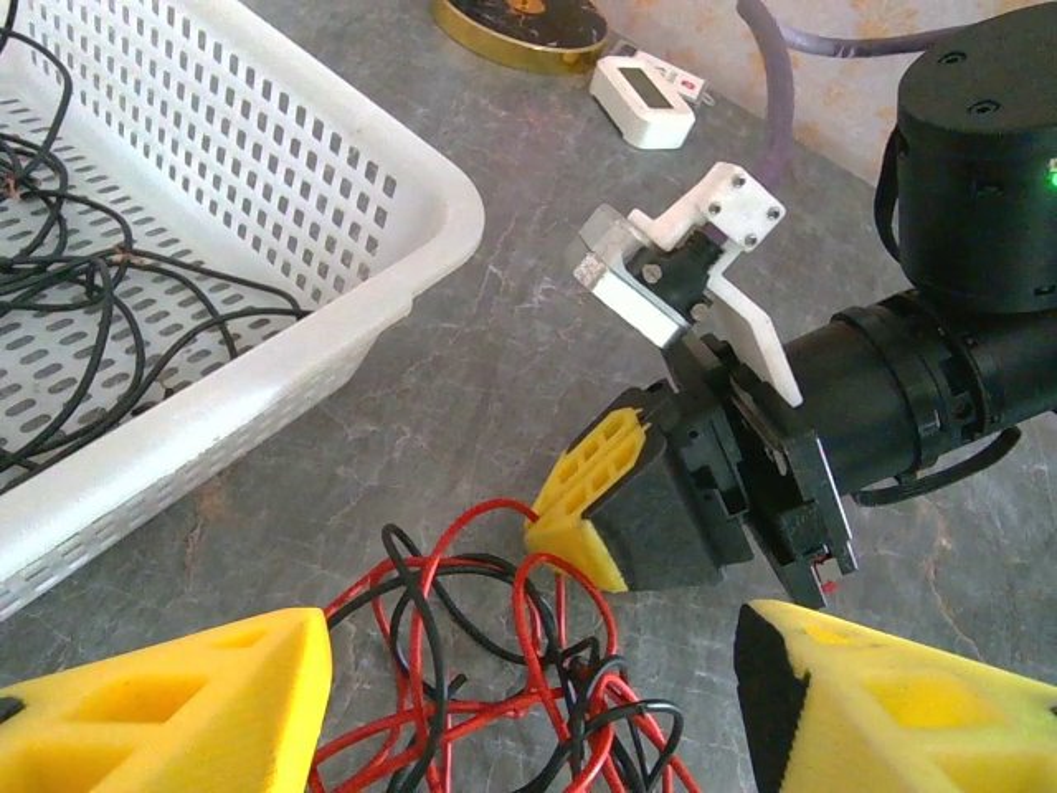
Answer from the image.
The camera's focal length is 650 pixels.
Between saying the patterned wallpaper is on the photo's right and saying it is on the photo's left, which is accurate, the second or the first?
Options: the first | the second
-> the first
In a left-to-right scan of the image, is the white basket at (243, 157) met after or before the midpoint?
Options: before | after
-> before
